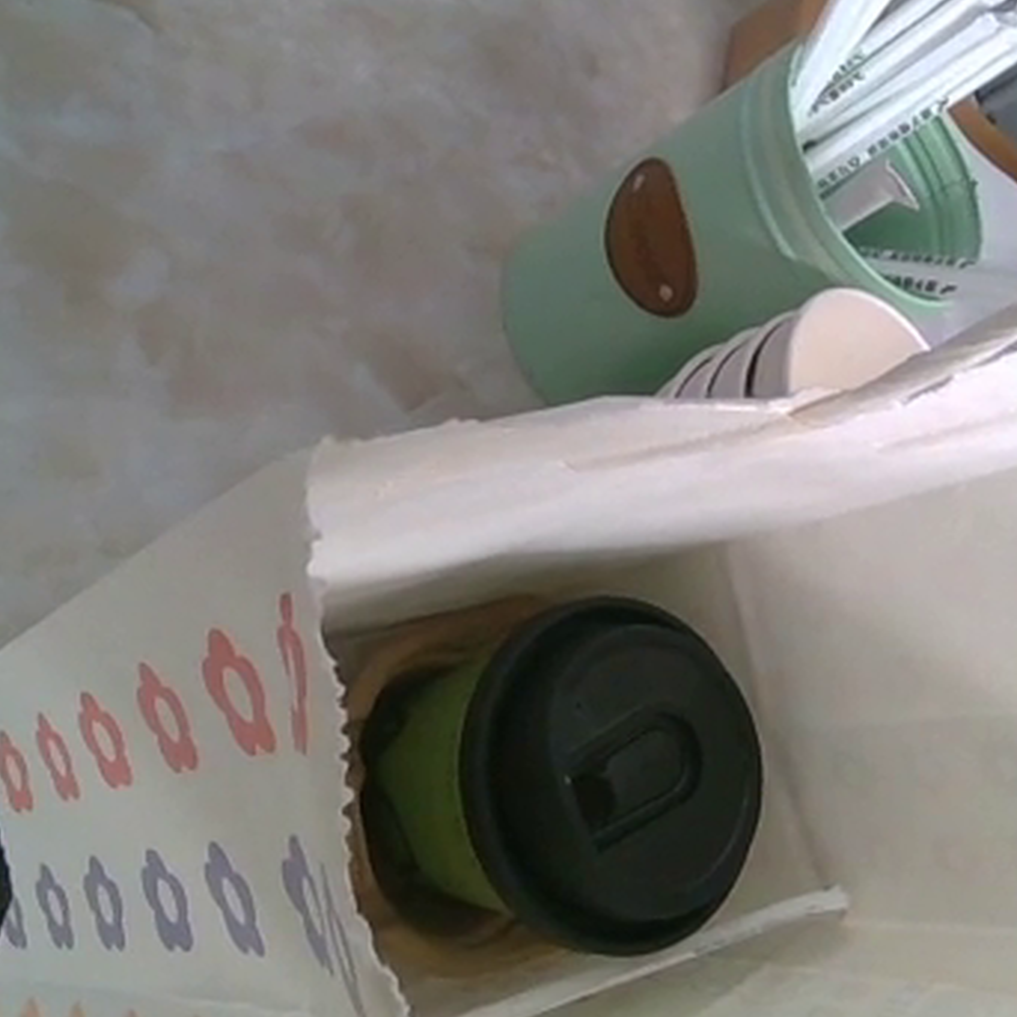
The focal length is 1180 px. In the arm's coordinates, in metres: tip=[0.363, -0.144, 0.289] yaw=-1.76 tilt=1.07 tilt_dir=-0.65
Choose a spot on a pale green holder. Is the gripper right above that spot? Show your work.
Pale green holder: at (768, 248)
Spot straight below the gripper: (253, 885)
Gap right in the image ~ 0.187 m
Gap up in the image ~ 0.206 m
Image right, in the arm's axes = (cos(yaw), sin(yaw)) = (cos(-1.76), sin(-1.76)) = (-0.188, -0.982)
Image up, in the arm's axes = (-sin(yaw), cos(yaw)) = (0.982, -0.188)
Move = gap right * image right + gap up * image up = 0.187 * (-0.188, -0.982) + 0.206 * (0.982, -0.188) = (0.167, -0.222) m
Goal = tip + move = (0.363, -0.144) + (0.167, -0.222) = (0.530, -0.366) m
Distance to move = sqrt(0.167**2 + (-0.222)**2) = 0.278 m
Lined up (within 0.02 m)? 0.278 >= 0.02, so no
